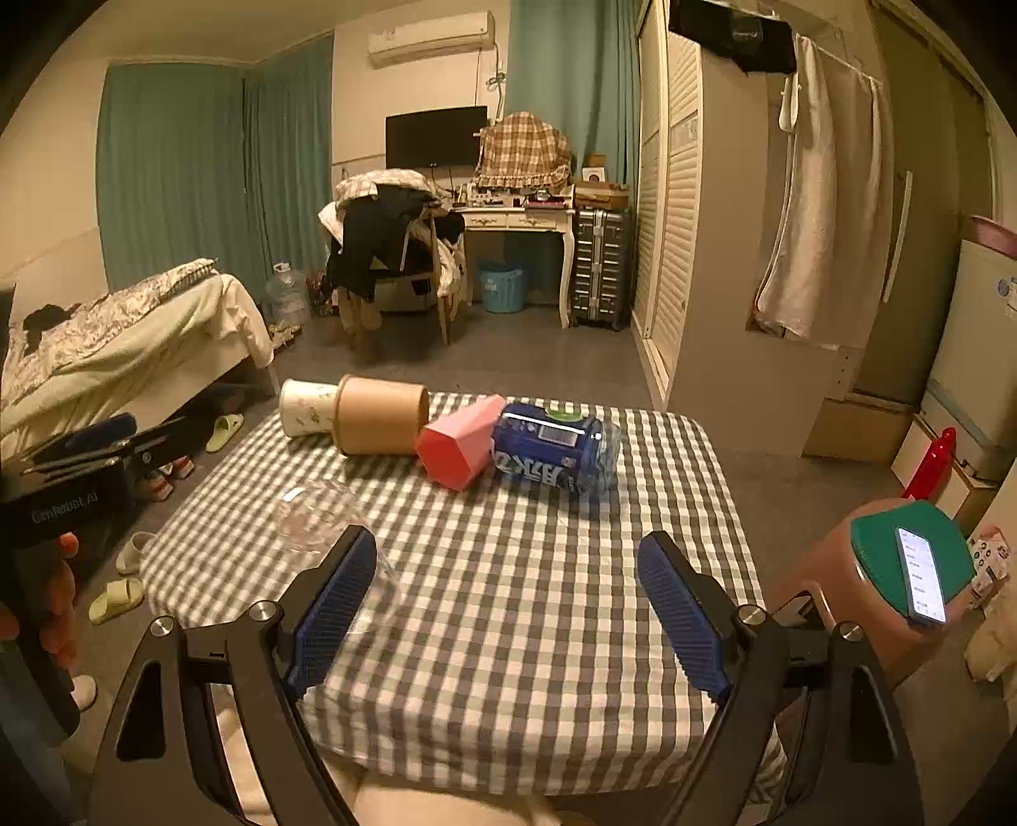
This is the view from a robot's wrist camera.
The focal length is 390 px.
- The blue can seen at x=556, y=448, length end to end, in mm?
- about 114 millimetres
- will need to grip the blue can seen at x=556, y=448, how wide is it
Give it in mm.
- about 69 millimetres
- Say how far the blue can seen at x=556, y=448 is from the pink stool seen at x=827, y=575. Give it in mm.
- about 423 millimetres
